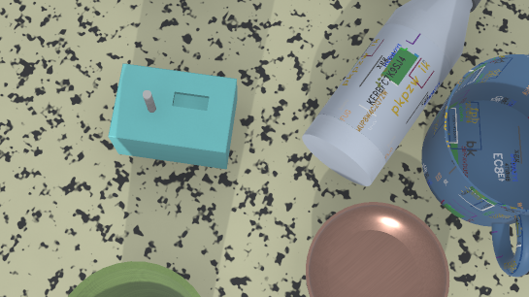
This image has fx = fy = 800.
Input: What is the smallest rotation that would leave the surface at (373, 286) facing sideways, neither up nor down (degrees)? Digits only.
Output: 90
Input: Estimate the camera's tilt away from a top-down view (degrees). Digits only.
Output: 14
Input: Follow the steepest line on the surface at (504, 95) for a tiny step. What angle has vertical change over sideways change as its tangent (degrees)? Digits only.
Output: 87
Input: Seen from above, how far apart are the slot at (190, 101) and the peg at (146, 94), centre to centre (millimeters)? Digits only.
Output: 23
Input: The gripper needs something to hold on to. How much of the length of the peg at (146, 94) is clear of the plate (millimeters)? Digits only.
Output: 27
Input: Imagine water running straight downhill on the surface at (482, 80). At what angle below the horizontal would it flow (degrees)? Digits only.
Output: 87
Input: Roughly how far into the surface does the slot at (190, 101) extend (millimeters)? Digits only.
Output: 4
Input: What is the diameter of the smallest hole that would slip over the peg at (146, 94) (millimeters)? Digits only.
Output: 5
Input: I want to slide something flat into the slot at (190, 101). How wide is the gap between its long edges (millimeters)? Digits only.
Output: 9
